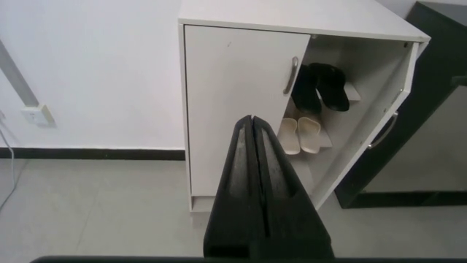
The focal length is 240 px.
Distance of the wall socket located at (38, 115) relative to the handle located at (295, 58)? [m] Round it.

1.06

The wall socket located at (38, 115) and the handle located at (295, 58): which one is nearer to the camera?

handle

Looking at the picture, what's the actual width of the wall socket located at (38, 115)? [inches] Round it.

4

